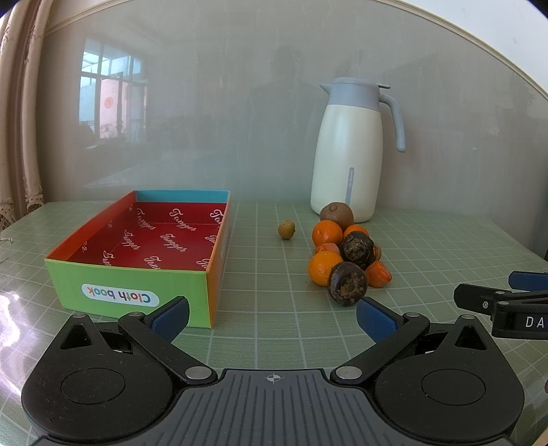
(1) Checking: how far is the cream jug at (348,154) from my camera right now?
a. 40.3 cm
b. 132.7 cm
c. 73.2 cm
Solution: a.
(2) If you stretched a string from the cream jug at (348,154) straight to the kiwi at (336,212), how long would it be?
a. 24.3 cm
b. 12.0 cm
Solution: b.
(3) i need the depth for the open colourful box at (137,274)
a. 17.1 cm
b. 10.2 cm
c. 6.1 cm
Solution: a.
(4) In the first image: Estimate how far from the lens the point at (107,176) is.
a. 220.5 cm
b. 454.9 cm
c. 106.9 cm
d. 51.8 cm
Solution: d.
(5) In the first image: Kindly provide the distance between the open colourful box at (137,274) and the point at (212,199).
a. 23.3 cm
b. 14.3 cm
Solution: a.
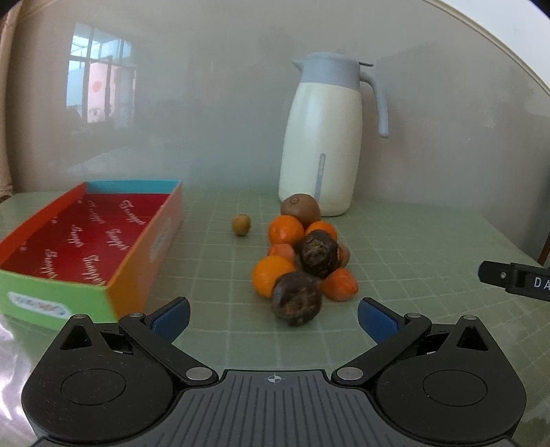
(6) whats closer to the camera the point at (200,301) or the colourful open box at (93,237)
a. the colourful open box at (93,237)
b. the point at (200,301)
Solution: b.
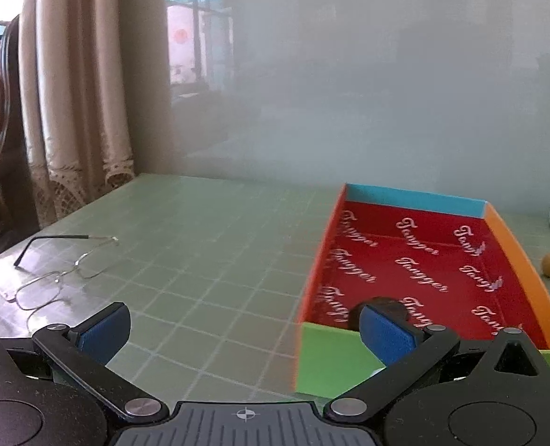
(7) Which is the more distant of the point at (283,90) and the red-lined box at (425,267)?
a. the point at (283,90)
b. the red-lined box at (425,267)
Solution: a.
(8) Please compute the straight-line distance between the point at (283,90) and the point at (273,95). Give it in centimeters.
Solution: 1.9 cm.
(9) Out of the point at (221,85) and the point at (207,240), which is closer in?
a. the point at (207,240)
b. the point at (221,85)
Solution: a.
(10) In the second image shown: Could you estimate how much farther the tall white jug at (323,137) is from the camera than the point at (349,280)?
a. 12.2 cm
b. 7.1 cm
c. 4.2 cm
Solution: a.
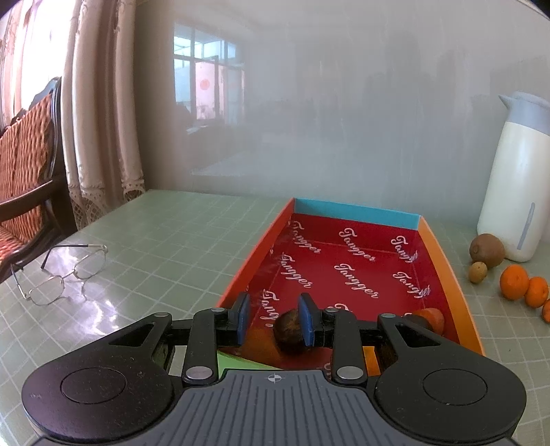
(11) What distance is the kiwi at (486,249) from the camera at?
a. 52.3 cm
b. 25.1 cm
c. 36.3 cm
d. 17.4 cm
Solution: b.
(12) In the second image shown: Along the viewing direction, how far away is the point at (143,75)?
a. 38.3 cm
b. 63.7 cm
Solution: a.
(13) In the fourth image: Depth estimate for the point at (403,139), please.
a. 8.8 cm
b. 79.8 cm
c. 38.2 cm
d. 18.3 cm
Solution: c.
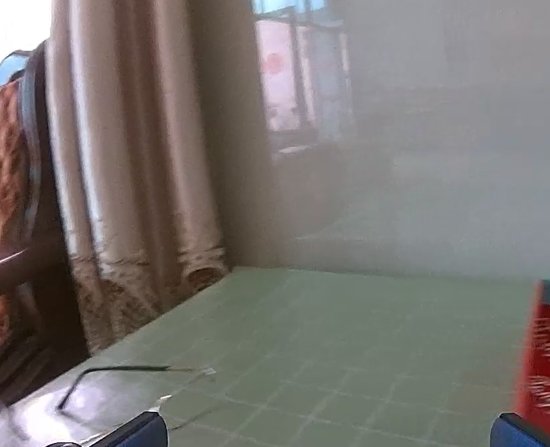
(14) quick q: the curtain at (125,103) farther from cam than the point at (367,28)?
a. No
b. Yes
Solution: b.
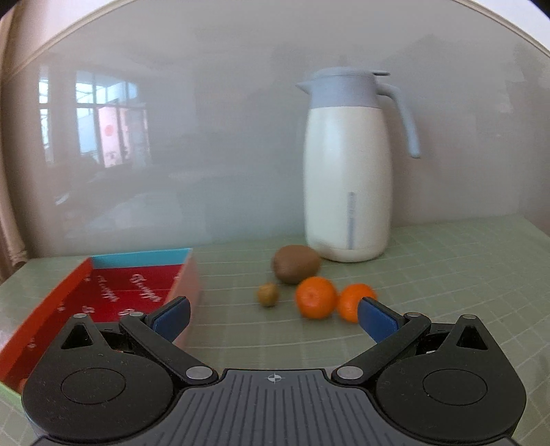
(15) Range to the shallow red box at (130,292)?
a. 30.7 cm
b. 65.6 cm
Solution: a.
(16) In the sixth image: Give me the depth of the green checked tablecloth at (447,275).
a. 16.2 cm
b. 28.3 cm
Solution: b.
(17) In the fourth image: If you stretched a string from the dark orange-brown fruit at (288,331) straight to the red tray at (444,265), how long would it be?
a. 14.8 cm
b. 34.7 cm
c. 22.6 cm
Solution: a.
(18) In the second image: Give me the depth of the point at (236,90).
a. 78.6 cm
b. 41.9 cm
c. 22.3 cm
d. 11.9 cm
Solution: b.
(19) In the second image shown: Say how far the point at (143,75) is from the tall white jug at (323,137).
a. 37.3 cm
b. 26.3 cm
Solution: a.
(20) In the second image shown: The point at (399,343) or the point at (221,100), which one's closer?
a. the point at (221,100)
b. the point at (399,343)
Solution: b.
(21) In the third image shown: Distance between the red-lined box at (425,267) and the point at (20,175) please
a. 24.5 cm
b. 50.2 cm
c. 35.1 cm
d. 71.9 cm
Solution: d.
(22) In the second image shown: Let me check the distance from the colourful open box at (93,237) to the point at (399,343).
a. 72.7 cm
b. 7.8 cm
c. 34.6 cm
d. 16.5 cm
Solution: c.
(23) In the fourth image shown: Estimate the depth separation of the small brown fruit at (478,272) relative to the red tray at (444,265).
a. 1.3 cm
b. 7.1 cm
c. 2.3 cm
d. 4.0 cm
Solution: d.
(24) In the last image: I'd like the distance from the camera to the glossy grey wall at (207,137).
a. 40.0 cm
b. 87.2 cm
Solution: a.
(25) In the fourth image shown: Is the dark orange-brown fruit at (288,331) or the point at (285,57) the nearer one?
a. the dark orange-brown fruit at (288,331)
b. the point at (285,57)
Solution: a.
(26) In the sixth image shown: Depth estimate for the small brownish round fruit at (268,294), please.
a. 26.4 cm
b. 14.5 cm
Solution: a.
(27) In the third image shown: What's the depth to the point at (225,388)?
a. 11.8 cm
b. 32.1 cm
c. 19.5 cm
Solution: c.
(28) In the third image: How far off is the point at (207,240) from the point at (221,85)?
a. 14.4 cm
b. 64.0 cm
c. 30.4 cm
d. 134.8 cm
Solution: c.
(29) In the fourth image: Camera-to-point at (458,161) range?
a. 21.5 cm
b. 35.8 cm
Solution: b.
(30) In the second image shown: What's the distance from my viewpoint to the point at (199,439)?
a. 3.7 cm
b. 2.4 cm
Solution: a.
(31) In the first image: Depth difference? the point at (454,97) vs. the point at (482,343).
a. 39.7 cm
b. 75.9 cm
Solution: a.
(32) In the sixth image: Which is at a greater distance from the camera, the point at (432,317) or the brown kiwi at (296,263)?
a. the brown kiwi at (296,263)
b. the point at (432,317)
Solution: a.
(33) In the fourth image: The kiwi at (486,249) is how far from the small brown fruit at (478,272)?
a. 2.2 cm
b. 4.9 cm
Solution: b.
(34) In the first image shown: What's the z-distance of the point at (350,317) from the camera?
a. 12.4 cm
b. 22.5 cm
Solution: b.
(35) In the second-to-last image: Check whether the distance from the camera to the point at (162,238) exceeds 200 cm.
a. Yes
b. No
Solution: b.
